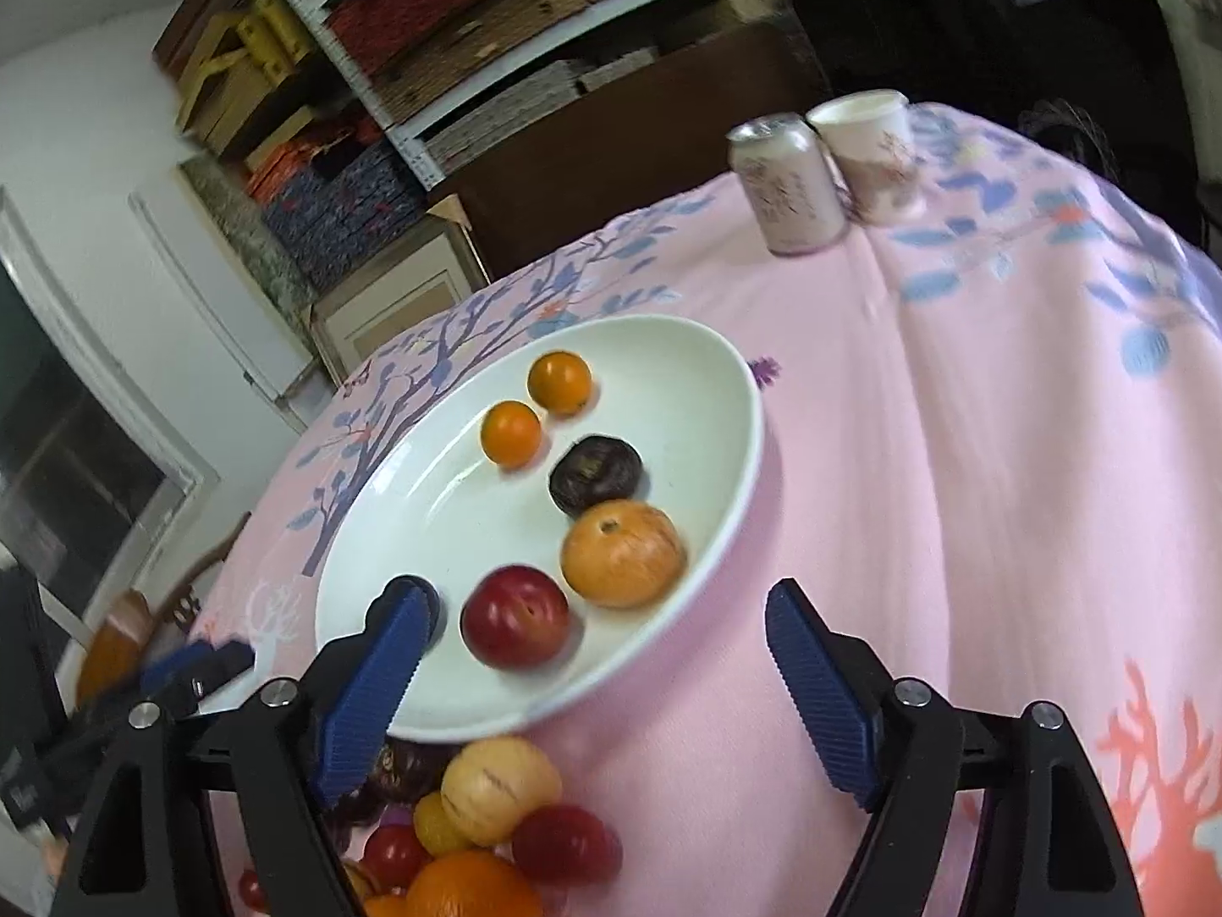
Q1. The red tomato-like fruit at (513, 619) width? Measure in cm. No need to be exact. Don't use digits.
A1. Four centimetres

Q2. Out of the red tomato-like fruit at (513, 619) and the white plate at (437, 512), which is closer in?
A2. The red tomato-like fruit

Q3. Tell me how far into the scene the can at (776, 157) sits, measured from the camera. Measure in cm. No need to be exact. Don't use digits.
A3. Twenty-eight centimetres

